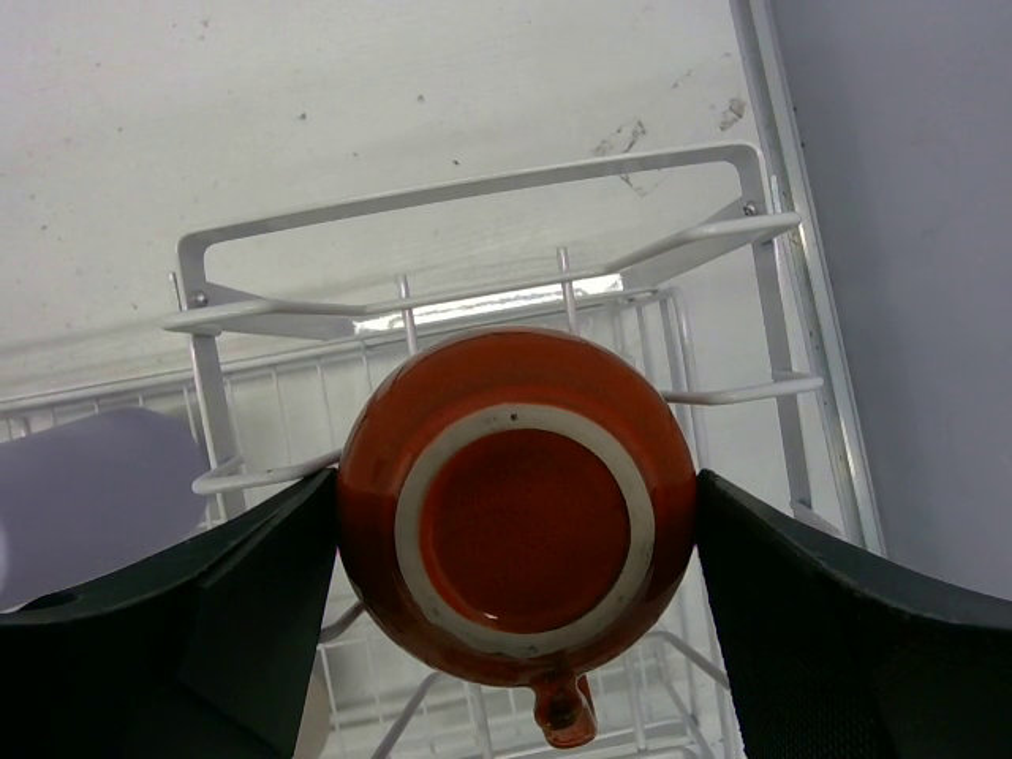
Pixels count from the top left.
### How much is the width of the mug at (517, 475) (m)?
about 0.075 meters

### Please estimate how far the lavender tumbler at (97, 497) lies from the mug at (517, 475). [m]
about 0.244 meters

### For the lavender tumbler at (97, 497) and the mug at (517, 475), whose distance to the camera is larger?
the lavender tumbler

